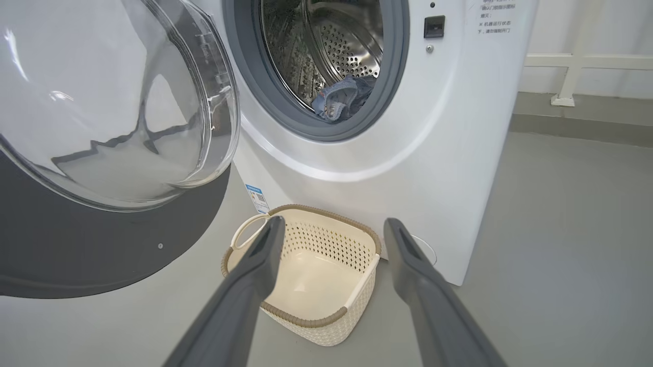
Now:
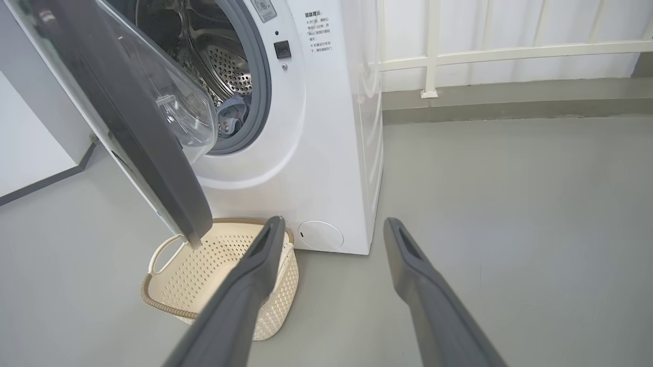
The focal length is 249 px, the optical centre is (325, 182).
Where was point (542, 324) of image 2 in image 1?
out of view
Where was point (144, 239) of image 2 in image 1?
[229, 205]
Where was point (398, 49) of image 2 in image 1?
[532, 42]
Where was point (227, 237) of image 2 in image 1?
[307, 225]
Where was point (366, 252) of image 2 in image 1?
[459, 282]
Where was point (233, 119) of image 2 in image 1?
[341, 104]
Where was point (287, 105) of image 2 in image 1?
[418, 96]
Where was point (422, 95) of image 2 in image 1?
[553, 101]
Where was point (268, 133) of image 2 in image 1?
[383, 125]
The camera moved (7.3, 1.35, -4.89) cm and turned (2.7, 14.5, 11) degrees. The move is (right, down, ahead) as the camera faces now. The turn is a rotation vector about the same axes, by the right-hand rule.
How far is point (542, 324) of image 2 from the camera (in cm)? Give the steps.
In image 1: out of view, so can't triangulate
Depth by eye ≈ 37.8 cm
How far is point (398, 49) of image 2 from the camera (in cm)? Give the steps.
In image 1: (532, 42)
Lens distortion: too large to triangulate
Depth by eye ≈ 101.5 cm
